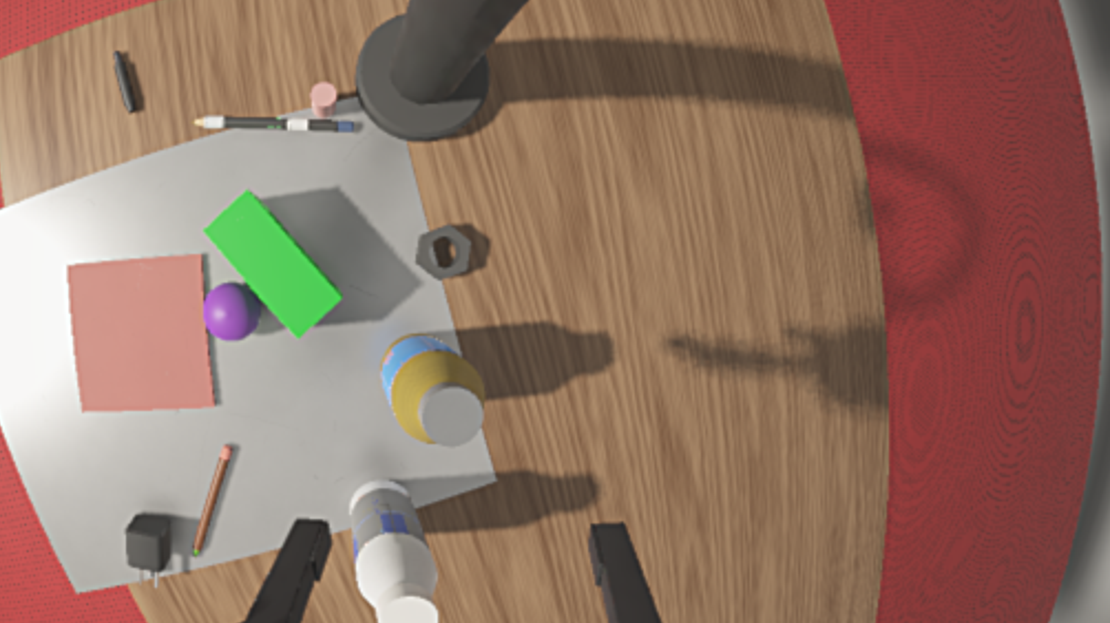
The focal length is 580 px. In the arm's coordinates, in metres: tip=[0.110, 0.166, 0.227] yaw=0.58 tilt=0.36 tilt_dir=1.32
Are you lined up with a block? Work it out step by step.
Block: pixel (273, 264)
Spot straight below the gripper: (397, 406)
Offset right in the picture: about -0.066 m
Offset up in the picture: about 0.076 m
Picture right, in the arm's axes = (cos(yaw), sin(yaw)) = (cos(0.58), sin(0.58)) = (0.836, 0.548)
Picture up, in the arm's axes = (-sin(yaw), cos(yaw)) = (-0.548, 0.836)
Move = offset right * picture right + offset up * picture up = -0.066 * (0.836, 0.548) + 0.076 * (-0.548, 0.836) = (-0.097, 0.027) m
Target = tip + move = (0.110, 0.166) + (-0.097, 0.027) = (0.013, 0.193) m
Length of the move = sqrt((-0.097)^2 + 0.027^2) = 0.101 m
Lined up (within 0.02 m)? 0.101 >= 0.02, so no
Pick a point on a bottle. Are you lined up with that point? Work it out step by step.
Bottle: pixel (432, 389)
Spot straight below the gripper: (397, 406)
Offset right in the picture: about 0.015 m
Offset up in the picture: about 0.014 m
Picture right, in the arm's axes = (cos(yaw), sin(yaw)) = (cos(0.58), sin(0.58)) = (0.836, 0.548)
Picture up, in the arm's axes = (-sin(yaw), cos(yaw)) = (-0.548, 0.836)
Move = offset right * picture right + offset up * picture up = 0.015 * (0.836, 0.548) + 0.014 * (-0.548, 0.836) = (0.005, 0.020) m
Target = tip + move = (0.110, 0.166) + (0.005, 0.020) = (0.115, 0.186) m
Length of the move = sqrt(0.005^2 + 0.020^2) = 0.021 m
Lined up (within 0.02 m)? 0.021 >= 0.02, so no
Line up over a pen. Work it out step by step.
Pen: pixel (211, 498)
Spot straight below the gripper: (397, 406)
Offset right in the picture: about -0.127 m
Offset up in the picture: about -0.082 m
Picture right, in the arm's axes = (cos(yaw), sin(yaw)) = (cos(0.58), sin(0.58)) = (0.836, 0.548)
Picture up, in the arm's axes = (-sin(yaw), cos(yaw)) = (-0.548, 0.836)
Move = offset right * picture right + offset up * picture up = -0.127 * (0.836, 0.548) + (-0.082) * (-0.548, 0.836) = (-0.061, -0.138) m
Target = tip + move = (0.110, 0.166) + (-0.061, -0.138) = (0.049, 0.028) m
Length of the move = sqrt((-0.061)^2 + (-0.138)^2) = 0.151 m
Lined up already (within 0.02 m)? 0.151 >= 0.02, so no
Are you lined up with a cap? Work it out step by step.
Cap: pixel (323, 100)
Spot straight below the gripper: (397, 406)
Offset right in the picture: about -0.039 m
Offset up in the picture: about 0.176 m
Picture right, in the arm's axes = (cos(yaw), sin(yaw)) = (cos(0.58), sin(0.58)) = (0.836, 0.548)
Picture up, in the arm's axes = (-sin(yaw), cos(yaw)) = (-0.548, 0.836)
Move = offset right * picture right + offset up * picture up = -0.039 * (0.836, 0.548) + 0.176 * (-0.548, 0.836) = (-0.129, 0.126) m
Target = tip + move = (0.110, 0.166) + (-0.129, 0.126) = (-0.019, 0.292) m
Length of the move = sqrt((-0.129)^2 + 0.126^2) = 0.180 m
Lined up (within 0.02 m)? 0.180 >= 0.02, so no
